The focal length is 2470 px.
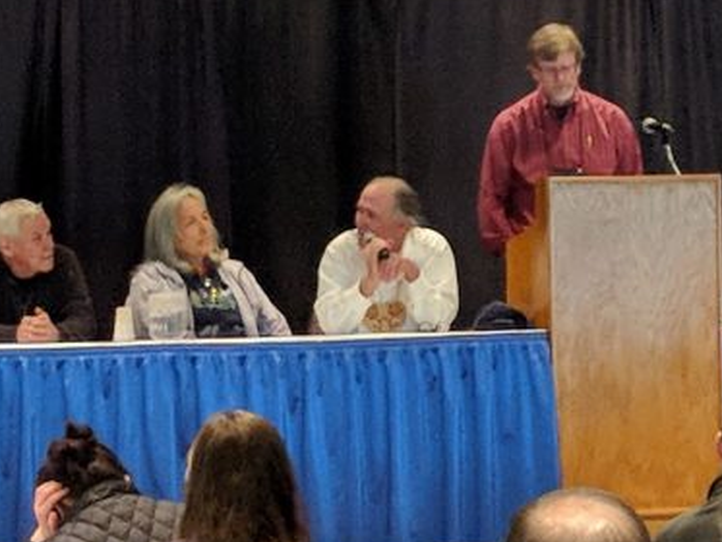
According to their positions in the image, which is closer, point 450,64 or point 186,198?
point 186,198

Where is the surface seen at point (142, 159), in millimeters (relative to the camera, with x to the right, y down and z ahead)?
(-978, -496, 11173)

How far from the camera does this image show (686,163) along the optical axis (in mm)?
11476

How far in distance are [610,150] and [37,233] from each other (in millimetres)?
2151

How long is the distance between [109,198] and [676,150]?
263 centimetres

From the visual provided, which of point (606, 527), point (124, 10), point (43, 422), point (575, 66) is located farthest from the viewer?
point (124, 10)

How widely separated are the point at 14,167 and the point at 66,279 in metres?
2.70

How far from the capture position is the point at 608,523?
9.30ft

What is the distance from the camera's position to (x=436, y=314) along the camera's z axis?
27.1 feet

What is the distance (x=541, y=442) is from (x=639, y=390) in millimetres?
360

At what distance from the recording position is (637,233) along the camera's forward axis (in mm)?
7742

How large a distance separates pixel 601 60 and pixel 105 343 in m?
4.28

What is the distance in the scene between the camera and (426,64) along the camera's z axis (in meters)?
11.3

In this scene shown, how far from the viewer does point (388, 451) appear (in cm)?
788

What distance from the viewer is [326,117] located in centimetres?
1132

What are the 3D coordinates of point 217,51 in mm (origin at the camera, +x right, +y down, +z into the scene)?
(-641, -984, 11220)

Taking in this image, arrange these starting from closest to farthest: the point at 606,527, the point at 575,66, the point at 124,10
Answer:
1. the point at 606,527
2. the point at 575,66
3. the point at 124,10

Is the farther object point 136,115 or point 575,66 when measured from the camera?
point 136,115

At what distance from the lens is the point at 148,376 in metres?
7.74

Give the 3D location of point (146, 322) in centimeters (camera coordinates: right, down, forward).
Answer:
(-70, 17, 808)

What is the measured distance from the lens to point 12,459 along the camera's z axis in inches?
300

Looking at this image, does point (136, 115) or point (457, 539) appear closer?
point (457, 539)

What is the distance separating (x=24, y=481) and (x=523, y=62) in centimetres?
444
